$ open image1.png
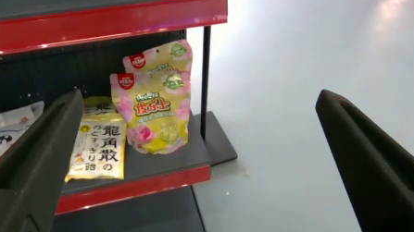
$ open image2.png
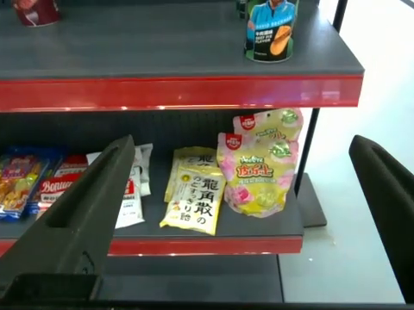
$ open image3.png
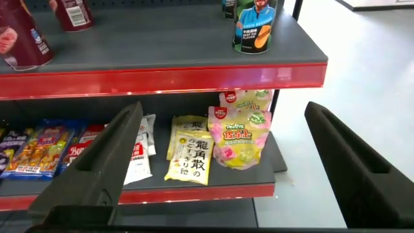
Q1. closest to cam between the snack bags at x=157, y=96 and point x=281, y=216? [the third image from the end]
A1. the snack bags at x=157, y=96

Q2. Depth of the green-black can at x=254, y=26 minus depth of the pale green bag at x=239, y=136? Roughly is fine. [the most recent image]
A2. -29 cm

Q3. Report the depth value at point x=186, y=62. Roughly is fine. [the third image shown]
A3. 33 cm

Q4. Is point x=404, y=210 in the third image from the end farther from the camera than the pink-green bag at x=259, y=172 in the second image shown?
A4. no

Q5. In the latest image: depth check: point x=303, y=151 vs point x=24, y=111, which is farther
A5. point x=303, y=151

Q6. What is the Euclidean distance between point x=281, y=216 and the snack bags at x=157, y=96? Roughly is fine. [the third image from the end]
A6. 84 cm

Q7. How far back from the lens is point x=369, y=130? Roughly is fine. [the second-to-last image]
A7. 171 cm

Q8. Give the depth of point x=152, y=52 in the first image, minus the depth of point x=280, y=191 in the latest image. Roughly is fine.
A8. -50 cm

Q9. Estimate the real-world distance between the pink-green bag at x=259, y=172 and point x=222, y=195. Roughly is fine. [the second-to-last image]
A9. 14 cm

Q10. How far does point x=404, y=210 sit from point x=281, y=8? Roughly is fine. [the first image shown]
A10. 254 cm

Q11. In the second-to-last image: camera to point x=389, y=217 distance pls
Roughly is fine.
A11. 9 cm

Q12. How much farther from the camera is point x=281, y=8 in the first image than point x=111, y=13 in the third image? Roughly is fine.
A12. 188 cm

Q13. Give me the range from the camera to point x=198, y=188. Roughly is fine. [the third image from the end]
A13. 128 cm

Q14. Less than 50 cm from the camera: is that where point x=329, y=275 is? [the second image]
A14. no

